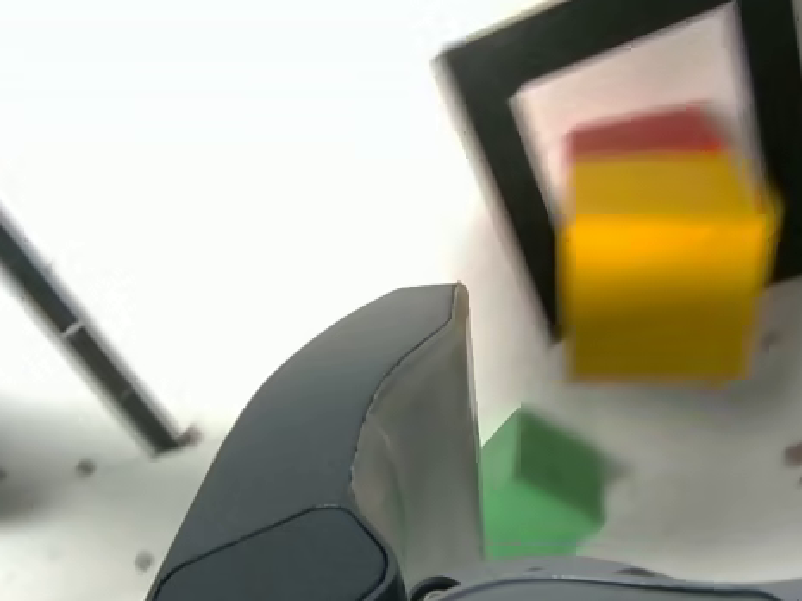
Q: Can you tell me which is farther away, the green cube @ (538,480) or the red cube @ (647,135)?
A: Comparing how far the green cube @ (538,480) and the red cube @ (647,135) are from the camera, the farther is the green cube.
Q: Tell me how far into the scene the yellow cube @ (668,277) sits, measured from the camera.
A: Seen from the camera, the yellow cube @ (668,277) lies at a depth of 5.5 in.
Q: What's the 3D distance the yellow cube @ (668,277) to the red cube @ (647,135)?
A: The estimated distance from the red cube @ (647,135) to the yellow cube @ (668,277) is 2.5 in.
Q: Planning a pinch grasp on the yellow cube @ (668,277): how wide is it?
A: For the yellow cube @ (668,277), the width is 1.7 in.
